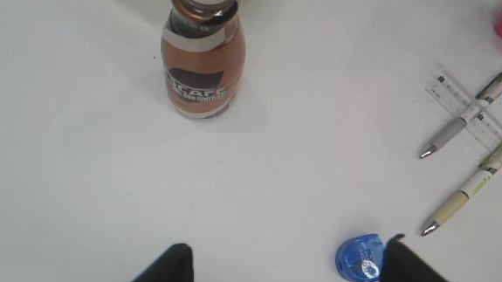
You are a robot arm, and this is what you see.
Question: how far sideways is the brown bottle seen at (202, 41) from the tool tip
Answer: 1.9in left

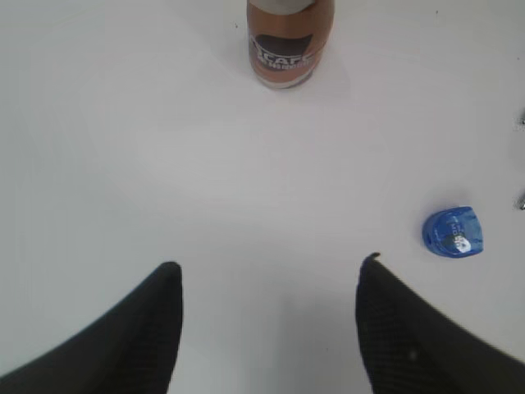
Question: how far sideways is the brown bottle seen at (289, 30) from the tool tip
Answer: 0.5in right

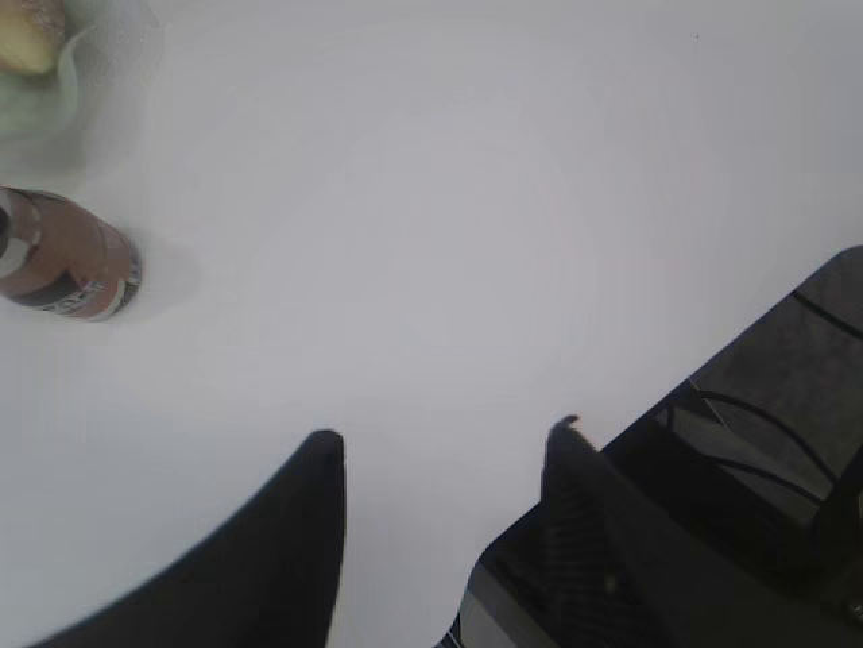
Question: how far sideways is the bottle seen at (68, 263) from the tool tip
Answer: 7.1in left

